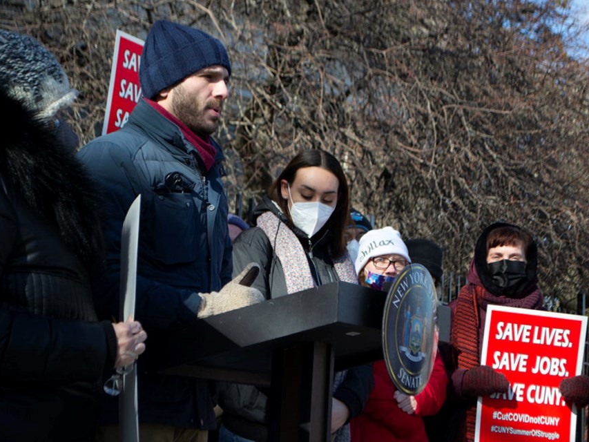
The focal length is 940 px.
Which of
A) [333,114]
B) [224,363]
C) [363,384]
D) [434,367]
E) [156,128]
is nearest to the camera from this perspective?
[224,363]

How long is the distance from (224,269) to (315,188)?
3.28ft

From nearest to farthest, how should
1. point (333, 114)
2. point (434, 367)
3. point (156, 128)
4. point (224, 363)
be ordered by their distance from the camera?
1. point (224, 363)
2. point (156, 128)
3. point (434, 367)
4. point (333, 114)

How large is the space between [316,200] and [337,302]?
6.88ft

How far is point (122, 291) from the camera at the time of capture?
2.28 m

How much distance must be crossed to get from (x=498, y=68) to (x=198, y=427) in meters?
7.78

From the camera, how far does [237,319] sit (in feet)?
7.38

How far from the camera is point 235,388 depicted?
3.69 m

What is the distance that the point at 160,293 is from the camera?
8.51ft

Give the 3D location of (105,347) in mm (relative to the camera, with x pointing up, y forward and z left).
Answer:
(-299, 2215, 447)

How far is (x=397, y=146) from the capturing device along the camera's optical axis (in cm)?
957

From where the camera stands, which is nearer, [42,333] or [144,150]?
[42,333]

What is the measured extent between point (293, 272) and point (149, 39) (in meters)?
1.11

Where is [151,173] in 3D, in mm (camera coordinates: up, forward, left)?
(148, 2885, 441)

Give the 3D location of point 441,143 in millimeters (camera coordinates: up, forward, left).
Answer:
(801, 9687, -1517)

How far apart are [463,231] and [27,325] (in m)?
8.25

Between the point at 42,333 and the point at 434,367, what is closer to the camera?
the point at 42,333

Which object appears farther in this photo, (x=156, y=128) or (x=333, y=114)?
(x=333, y=114)

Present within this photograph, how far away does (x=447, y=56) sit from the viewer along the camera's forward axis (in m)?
9.82

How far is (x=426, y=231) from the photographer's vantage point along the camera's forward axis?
33.4 ft

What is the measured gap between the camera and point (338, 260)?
13.5 ft

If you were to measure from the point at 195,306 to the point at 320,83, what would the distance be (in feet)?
23.3

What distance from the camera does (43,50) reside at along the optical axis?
2635mm
